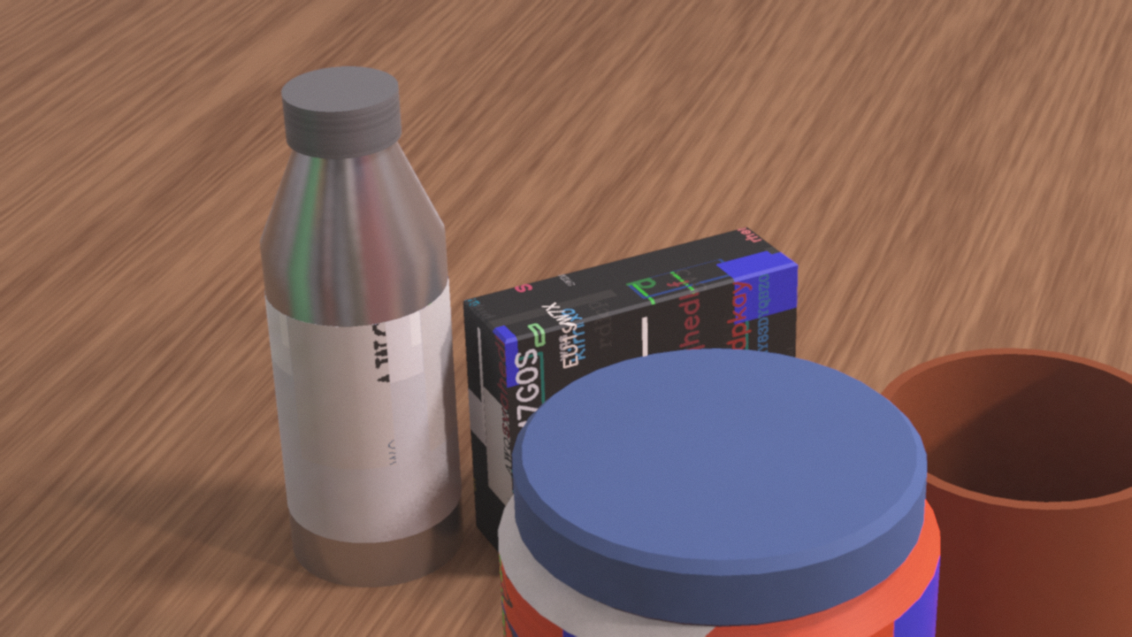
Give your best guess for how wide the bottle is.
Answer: The bottle: about 1.9 inches.
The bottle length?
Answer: I'd say 5.7 inches.
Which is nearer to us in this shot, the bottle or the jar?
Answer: I'd say the jar.
